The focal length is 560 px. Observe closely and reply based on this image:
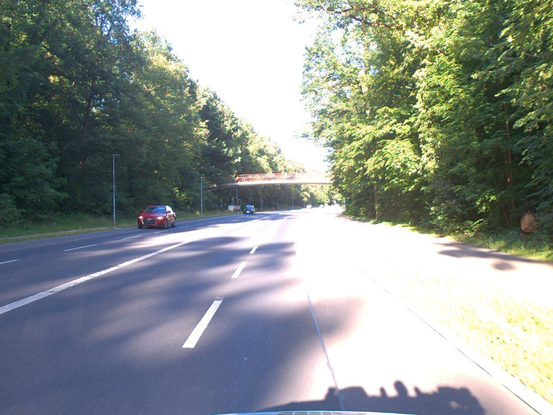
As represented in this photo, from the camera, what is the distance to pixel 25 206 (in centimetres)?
3399

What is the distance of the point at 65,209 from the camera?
4437 cm

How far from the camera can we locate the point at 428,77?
2504 centimetres

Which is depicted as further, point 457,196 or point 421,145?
point 421,145

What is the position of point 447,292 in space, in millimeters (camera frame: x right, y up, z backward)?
(3024, -1427, -9776)

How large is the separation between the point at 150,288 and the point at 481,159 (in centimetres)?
1692

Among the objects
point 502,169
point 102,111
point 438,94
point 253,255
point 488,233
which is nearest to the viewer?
point 253,255

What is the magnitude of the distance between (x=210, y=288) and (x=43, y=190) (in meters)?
27.6

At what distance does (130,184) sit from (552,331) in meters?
55.7

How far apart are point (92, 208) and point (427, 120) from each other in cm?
2961

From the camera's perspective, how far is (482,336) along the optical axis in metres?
6.63

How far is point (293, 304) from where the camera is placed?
28.6 feet

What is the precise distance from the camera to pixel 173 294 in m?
9.68

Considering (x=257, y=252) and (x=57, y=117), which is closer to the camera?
(x=257, y=252)

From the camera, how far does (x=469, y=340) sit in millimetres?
6530

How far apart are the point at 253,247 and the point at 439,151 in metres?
8.06

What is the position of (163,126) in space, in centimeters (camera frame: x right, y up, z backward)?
(-1152, 791, -5752)

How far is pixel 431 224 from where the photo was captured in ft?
101

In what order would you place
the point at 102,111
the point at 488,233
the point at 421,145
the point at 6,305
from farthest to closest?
the point at 102,111 > the point at 421,145 > the point at 488,233 > the point at 6,305

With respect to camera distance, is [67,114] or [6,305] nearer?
[6,305]

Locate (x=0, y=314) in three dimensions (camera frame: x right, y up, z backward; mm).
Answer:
(-3738, -1387, -7694)

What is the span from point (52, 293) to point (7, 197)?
25.7m

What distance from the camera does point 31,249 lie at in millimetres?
18520
